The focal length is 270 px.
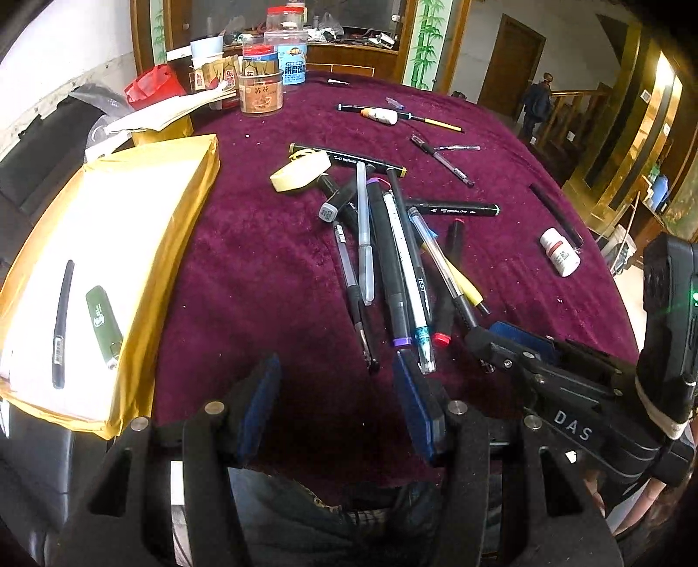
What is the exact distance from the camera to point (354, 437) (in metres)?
0.142

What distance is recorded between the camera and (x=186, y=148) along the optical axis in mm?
257

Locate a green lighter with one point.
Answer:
(103,325)

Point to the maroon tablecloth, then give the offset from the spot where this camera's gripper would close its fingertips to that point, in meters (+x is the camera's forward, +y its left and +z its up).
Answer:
[262,283], offset (0.070, 0.056, 0.037)

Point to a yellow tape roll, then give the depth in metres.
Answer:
[301, 172], 0.252 metres

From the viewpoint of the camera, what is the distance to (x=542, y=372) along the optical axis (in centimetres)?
9.5

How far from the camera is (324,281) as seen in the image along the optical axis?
0.206m

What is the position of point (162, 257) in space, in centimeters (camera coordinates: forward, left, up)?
(16.0, 12.2, 2.0)

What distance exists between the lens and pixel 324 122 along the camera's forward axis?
0.394 metres

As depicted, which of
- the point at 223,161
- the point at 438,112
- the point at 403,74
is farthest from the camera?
the point at 403,74

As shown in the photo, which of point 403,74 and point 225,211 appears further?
point 403,74

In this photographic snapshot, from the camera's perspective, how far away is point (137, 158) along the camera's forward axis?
24.6 cm

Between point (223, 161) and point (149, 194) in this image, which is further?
point (223, 161)

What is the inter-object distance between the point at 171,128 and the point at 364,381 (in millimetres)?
432

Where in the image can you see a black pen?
[61, 323]

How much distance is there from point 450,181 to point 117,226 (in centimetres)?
41.2

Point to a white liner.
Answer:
(100, 261)

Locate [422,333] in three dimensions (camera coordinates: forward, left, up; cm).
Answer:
(17.6, -5.9, -3.2)

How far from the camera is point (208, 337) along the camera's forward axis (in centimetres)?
16.9

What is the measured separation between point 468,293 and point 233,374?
0.177 meters

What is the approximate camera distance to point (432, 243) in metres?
0.205

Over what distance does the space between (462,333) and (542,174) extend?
494 mm
